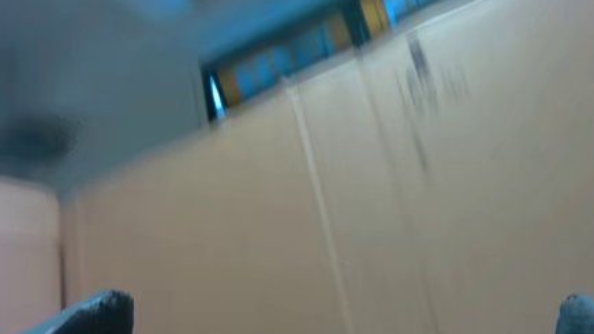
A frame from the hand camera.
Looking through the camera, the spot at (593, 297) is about 53.2 centimetres away.
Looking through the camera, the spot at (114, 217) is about 105.9 centimetres away.
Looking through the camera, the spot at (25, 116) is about 309.4 centimetres away.
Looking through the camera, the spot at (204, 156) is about 93.2 centimetres away.
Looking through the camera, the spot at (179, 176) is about 96.1 centimetres away.
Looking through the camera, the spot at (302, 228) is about 78.1 centimetres away.
